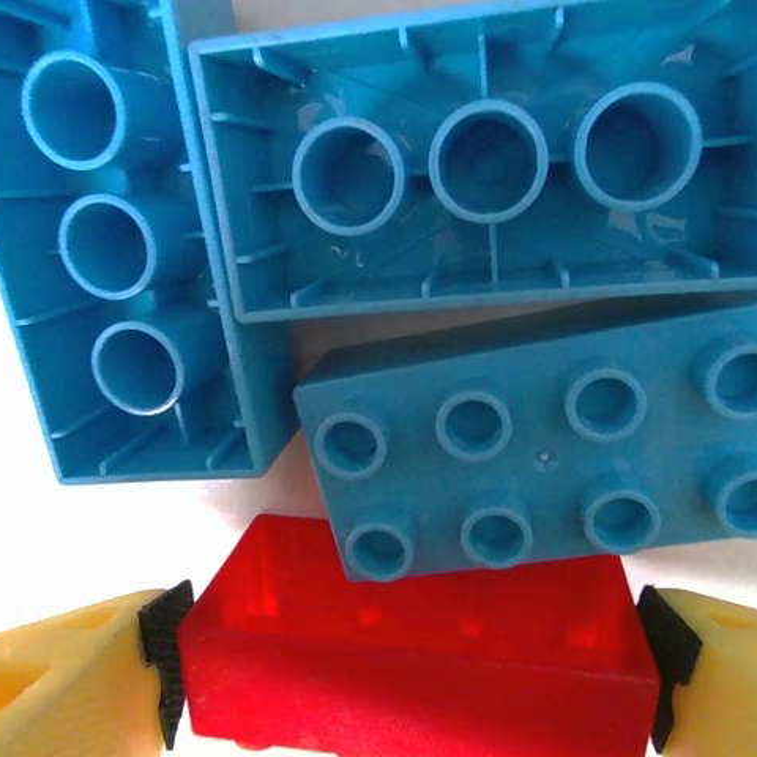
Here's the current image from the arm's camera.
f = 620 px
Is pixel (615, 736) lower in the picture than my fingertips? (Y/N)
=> Y.
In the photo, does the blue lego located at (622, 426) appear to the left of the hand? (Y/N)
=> N.
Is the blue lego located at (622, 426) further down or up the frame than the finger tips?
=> Up.
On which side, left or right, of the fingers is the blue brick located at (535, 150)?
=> Right.
